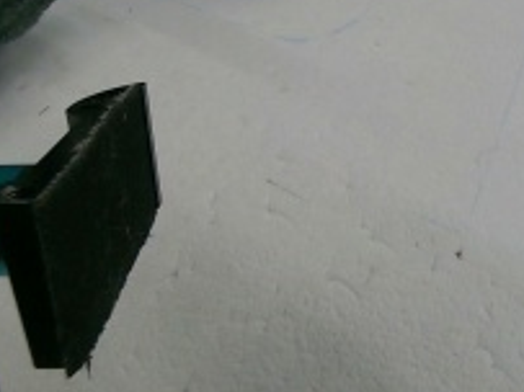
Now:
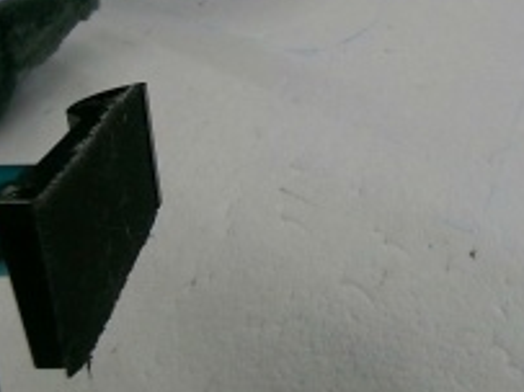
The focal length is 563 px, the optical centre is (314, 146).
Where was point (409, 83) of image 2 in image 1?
[398, 78]
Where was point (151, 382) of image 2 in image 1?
[129, 377]
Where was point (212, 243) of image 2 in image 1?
[196, 234]
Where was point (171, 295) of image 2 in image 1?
[152, 286]
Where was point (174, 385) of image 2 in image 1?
[154, 380]
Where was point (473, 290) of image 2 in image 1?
[459, 290]
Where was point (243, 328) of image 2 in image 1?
[227, 323]
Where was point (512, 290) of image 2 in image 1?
[497, 291]
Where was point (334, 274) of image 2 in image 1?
[320, 270]
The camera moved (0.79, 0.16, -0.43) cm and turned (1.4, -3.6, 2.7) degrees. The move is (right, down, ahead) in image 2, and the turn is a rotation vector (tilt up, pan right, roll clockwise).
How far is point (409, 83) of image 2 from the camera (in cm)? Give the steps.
Match in image 1: (398, 78)
Lens distortion: small
Without the rotation = (398, 78) rotated by (-1.4, 3.6, -2.7) degrees = (431, 86)
Disparity in x = 431 - 409 = 22 px
Pixels from centre = 431 - 314 = 117 px
Depth = (focal length * move right - pixels from centre * move ahead) / disparity = (563 * 0.79 - 117 * (-0.43)) / 22 = (444.77 - (-50.31)) / 22 = 495.08 / 22 = 22.5 cm
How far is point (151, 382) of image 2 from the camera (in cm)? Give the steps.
Match in image 1: (129, 377)
Lens distortion: small
Without the rotation = (129, 377) rotated by (-1.4, 3.6, -2.7) degrees = (177, 397)
Disparity in x = 177 - 151 = 26 px
Pixels from centre = 177 - 314 = -137 px
Depth = (focal length * move right - pixels from centre * move ahead) / disparity = (563 * 0.79 - (-137) * (-0.43)) / 26 = (444.77 - 58.91) / 26 = 385.86 / 26 = 14.8 cm
